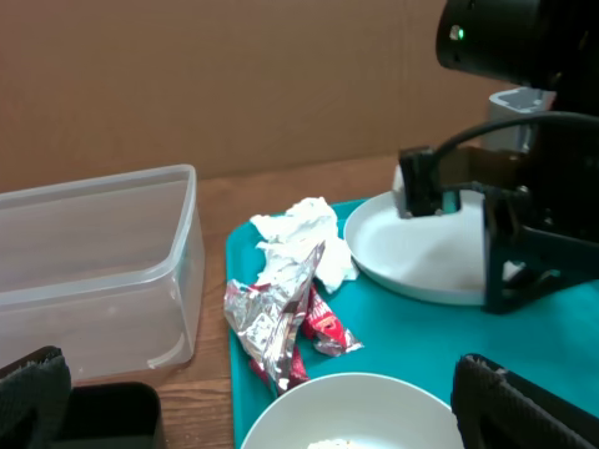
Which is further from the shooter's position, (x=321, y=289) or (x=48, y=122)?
(x=48, y=122)

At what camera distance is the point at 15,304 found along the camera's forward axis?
0.237 metres

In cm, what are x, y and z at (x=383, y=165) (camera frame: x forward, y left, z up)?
(59.4, -11.9, 8.5)

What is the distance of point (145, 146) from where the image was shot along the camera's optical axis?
0.592m

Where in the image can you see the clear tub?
[25,275]

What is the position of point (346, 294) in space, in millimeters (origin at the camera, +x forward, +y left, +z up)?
(354, -39, -61)

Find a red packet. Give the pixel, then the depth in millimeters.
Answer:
[330, 327], 304 millimeters

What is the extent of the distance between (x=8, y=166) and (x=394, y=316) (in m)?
0.619

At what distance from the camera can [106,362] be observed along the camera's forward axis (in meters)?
0.290

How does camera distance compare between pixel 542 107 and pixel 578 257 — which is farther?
pixel 542 107

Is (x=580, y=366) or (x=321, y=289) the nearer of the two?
(x=580, y=366)

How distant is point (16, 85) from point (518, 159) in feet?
2.045

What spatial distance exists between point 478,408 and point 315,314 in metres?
0.227

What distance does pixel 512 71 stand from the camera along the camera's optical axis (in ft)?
0.785

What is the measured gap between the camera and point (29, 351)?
0.881 ft

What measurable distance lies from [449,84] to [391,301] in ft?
1.233

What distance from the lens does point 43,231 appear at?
0.397 meters

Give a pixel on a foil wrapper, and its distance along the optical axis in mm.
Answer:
[267, 317], 283 mm

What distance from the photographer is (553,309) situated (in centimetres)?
32.3

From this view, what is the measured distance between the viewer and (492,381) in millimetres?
85
